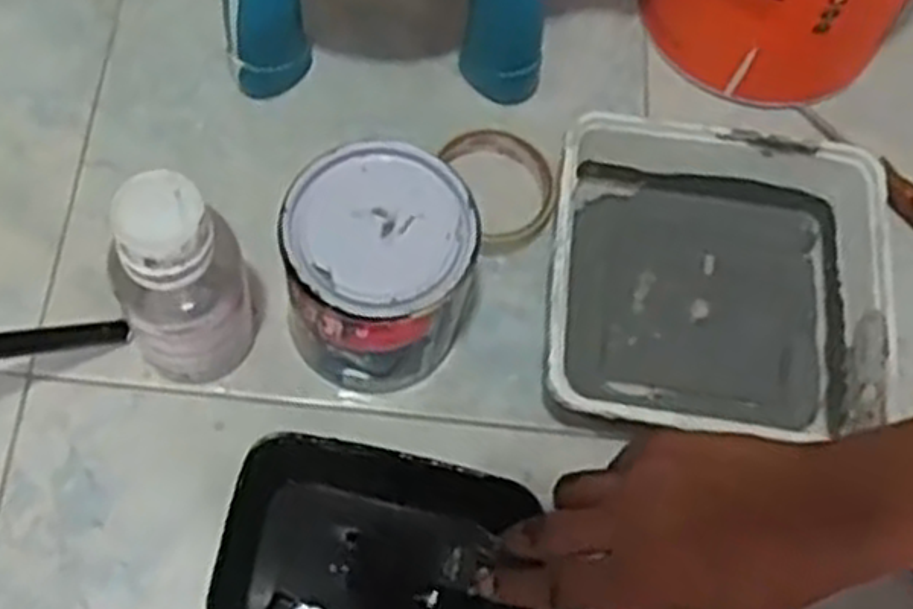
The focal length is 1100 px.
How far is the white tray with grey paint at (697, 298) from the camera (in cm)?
68.7
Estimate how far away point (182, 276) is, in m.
0.591
